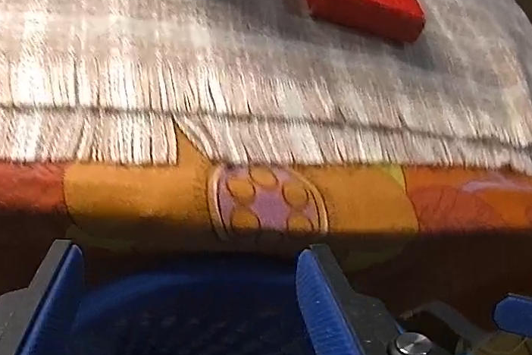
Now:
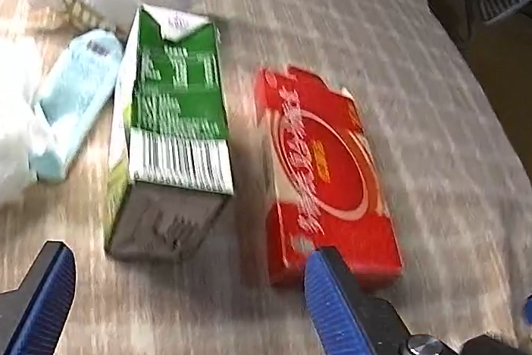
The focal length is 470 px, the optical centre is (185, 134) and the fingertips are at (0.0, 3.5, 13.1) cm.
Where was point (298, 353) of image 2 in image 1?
[343, 76]
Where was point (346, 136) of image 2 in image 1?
out of view
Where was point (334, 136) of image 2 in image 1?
out of view
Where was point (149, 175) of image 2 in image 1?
out of view
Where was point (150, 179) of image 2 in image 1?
out of view
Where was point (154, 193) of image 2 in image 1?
out of view
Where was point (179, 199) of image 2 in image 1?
out of view
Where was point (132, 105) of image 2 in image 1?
out of view
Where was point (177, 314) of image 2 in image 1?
[231, 23]
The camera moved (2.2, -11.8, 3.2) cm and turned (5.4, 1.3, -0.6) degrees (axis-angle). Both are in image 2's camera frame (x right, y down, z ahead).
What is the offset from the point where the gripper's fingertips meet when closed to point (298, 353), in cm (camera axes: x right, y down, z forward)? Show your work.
In image 1: (343, 76)
Lens distortion: too large to triangulate
Depth ≈ 21.2 cm
Right of the camera ≈ 5.7 cm
Down from the camera ≈ 10.9 cm
From the fingertips = (right, down, depth) - fingertips = (5.7, 10.9, 21.2) - (0.0, 3.5, 13.1) = (5.7, 7.4, 8.1) cm
Would closing now pinch that exact spot? no
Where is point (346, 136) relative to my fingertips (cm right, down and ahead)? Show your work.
In image 1: out of view, so can't triangulate
Depth ≈ 28.2 cm
Right of the camera ≈ 10.1 cm
Down from the camera ≈ 0.1 cm
From the fingertips = (right, down, depth) - fingertips = (10.1, 0.1, 28.2) - (0.0, 3.5, 13.1) = (10.1, -3.4, 15.1) cm
Would closing now pinch that exact spot? no
